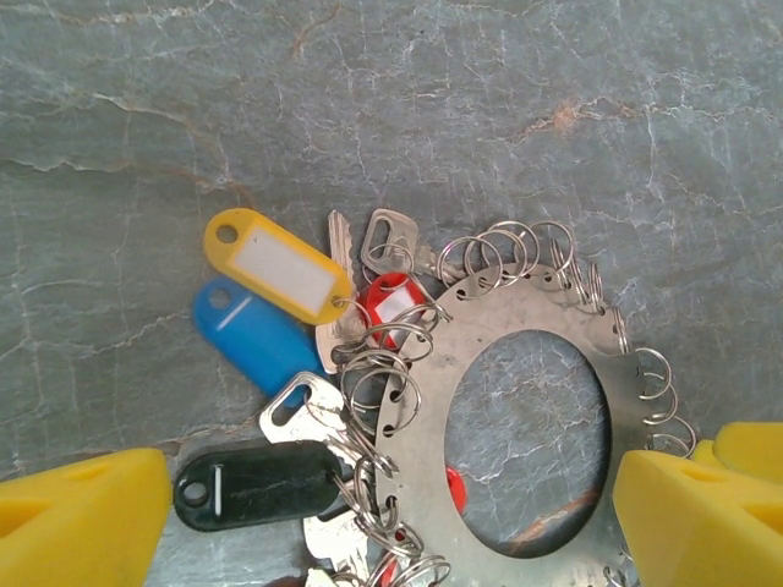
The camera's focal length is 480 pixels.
Going by the photo, to move the blue tag at column 248, row 329 to where the red key tag at column 393, row 292 is, would you go right or left?
Options: right | left
-> right
Horizontal direction for moving the yellow-tagged key to the red key tag at column 393, row 292? (left/right)
Options: left | right
-> right
Moving the edge-on plate at column 520, row 306 toward the red key tag at column 393, row 292: is that a move to the left or to the right in this view?
Options: right | left
-> left
The gripper's maximum opening is 40 millimeters. Is the yellow-tagged key narrow enough to go between the fingers?
Options: No | Yes
-> Yes
Does the width of the blue tag at column 248, row 329 fall short of 11 millimeters?
Options: Yes | No
-> No
